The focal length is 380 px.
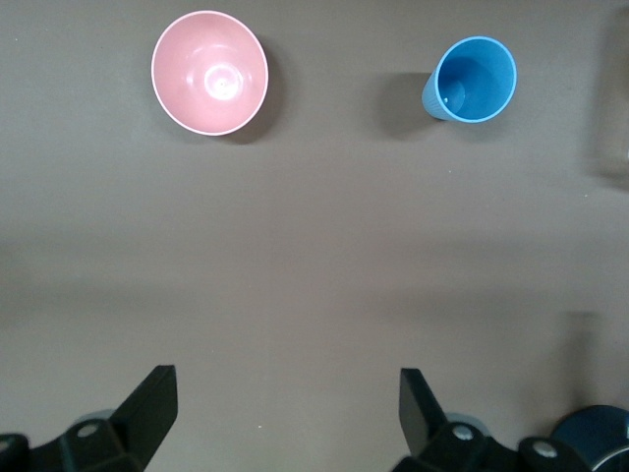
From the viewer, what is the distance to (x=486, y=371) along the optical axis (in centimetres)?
56.9

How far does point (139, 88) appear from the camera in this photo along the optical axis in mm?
493

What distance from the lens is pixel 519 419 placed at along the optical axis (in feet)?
1.92

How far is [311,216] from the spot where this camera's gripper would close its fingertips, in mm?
371

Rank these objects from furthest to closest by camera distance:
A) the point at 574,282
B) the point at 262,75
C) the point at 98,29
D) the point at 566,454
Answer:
the point at 574,282 > the point at 98,29 > the point at 262,75 > the point at 566,454

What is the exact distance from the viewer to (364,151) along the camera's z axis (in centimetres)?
50.6

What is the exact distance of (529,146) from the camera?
50.1cm

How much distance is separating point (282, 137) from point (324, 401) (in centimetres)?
39.9

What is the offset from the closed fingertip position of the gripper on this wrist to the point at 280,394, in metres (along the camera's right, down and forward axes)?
(-0.045, 0.182, 0.420)

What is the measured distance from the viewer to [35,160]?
51.5 cm

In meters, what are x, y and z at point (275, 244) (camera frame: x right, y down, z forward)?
(-0.058, 0.010, 0.533)

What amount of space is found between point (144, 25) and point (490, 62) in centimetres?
42.0

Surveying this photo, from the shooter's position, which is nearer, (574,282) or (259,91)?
(259,91)

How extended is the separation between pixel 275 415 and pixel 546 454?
560 millimetres

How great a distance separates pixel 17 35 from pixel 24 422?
57.0 centimetres

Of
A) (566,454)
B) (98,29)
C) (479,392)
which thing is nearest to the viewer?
(566,454)

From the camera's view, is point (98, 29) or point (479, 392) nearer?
point (98, 29)

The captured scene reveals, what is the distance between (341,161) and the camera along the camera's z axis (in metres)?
0.51

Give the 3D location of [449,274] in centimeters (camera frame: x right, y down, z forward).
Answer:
(18.8, 5.3, 53.9)

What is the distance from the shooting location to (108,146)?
1.672 ft

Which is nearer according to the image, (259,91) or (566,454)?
(566,454)

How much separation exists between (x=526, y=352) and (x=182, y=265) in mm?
521

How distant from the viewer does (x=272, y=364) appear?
0.57m

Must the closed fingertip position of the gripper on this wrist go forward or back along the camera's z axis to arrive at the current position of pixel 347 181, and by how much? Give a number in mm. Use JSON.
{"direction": "forward", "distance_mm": 350}

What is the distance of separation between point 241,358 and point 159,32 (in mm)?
460

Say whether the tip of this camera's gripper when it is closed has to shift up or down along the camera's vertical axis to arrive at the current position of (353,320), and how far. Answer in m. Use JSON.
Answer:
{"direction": "down", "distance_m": 0.061}

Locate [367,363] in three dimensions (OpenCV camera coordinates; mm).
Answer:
(75, 189, 570)
